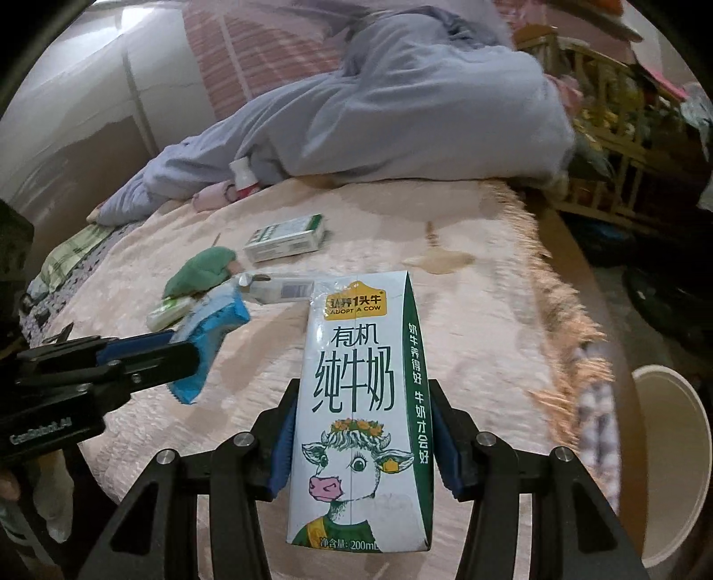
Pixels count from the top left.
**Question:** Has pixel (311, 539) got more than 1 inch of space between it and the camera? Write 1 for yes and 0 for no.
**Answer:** 1

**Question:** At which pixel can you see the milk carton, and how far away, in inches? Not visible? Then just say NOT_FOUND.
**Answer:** (362, 410), 3.4 inches

